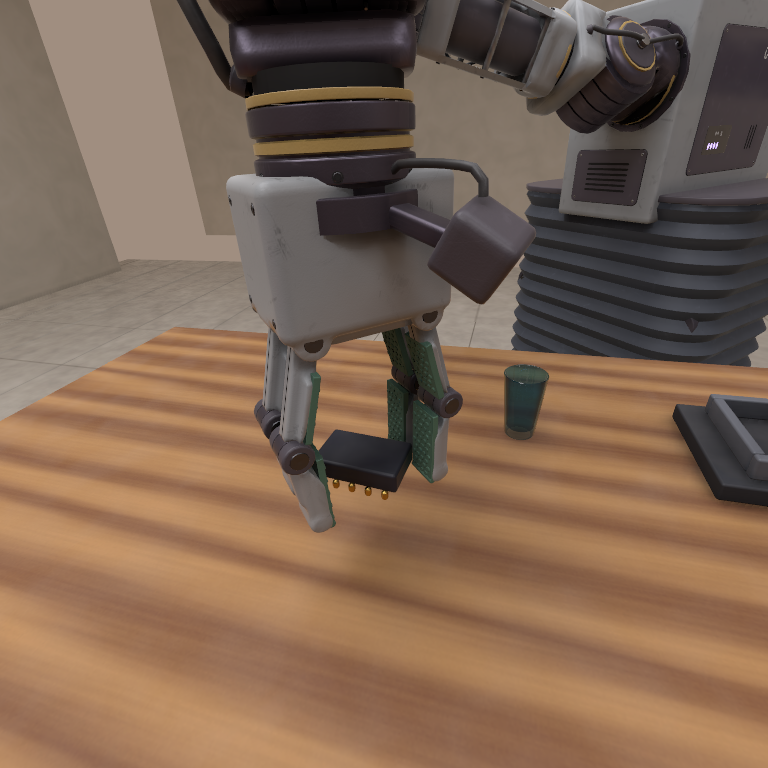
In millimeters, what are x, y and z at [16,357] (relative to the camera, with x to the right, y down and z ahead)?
(-2375, -171, 2764)

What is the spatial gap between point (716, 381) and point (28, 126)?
17.431ft

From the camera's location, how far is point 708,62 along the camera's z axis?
603mm

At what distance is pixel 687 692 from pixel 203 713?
0.23 m

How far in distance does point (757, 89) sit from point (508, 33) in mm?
487

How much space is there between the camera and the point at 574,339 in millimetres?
893

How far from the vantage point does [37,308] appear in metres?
3.68

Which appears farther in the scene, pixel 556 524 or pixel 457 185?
pixel 457 185

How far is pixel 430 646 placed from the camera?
0.741 feet

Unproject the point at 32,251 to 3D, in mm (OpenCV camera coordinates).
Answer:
(-3199, -1206, 3891)

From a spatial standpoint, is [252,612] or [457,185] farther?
[457,185]

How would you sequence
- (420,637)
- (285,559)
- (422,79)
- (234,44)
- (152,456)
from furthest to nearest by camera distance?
(422,79) > (152,456) > (285,559) > (420,637) > (234,44)

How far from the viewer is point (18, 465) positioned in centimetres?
37.9

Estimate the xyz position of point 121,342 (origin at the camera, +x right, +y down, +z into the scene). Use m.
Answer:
(-1.783, -0.282, 2.904)

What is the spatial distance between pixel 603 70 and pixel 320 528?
663 millimetres

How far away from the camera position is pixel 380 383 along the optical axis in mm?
478

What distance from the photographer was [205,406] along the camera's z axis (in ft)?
1.49

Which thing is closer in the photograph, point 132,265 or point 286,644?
point 286,644

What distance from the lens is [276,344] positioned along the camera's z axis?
0.664 ft

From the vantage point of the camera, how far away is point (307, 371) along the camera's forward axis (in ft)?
0.60

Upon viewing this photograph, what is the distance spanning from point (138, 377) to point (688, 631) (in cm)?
56.3

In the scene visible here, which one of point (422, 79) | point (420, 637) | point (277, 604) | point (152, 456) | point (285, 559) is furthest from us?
point (422, 79)

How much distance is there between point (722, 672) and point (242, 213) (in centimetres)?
30.4
